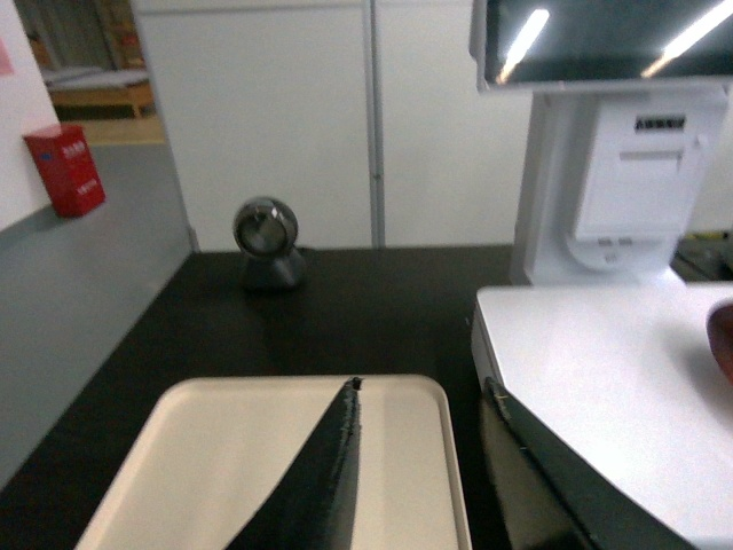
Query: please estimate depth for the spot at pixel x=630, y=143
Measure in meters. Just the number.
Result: 0.47
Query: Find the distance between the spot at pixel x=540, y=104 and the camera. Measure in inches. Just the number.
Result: 20
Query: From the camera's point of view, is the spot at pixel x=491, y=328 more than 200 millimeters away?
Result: Yep.
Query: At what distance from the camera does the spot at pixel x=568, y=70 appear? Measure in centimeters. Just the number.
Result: 42
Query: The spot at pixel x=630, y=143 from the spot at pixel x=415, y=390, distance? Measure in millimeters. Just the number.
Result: 339
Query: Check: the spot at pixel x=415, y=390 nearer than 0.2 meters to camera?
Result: Nope.
